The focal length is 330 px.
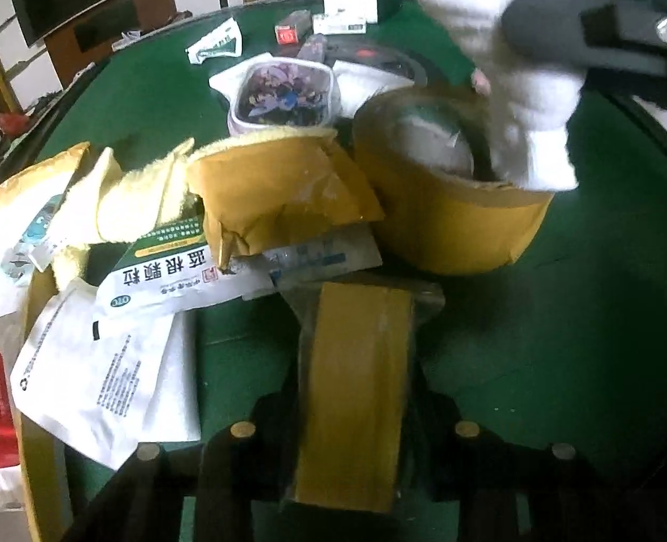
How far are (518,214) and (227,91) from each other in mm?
264

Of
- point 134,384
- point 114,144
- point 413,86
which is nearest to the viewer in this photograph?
point 134,384

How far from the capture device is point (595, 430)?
105 mm

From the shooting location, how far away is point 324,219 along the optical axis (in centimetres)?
12.3

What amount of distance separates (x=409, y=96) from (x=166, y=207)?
0.140 m

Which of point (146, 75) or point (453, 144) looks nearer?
point (453, 144)

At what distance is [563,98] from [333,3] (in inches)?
18.89

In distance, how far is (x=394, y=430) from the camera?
90 millimetres

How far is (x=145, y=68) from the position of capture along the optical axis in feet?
1.184

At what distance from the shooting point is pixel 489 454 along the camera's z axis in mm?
62

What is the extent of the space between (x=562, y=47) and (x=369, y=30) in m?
0.439

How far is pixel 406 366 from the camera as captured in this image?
0.101m

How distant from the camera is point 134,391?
0.103 meters

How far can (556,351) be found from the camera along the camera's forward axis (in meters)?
0.129

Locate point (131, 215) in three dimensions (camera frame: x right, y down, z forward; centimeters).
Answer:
(-9.8, -2.7, 13.4)

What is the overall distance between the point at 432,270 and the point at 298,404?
0.092m

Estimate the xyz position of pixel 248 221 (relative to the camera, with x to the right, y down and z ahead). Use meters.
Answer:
(-0.030, -0.018, 0.112)

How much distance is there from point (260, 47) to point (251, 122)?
0.265 meters

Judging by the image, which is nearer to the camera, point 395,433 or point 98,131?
point 395,433

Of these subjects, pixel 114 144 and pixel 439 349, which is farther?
pixel 114 144

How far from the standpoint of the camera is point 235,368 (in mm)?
133

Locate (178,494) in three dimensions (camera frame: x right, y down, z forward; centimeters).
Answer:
(-4.0, 5.5, 6.2)

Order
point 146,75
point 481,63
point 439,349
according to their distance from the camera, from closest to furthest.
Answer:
point 481,63
point 439,349
point 146,75
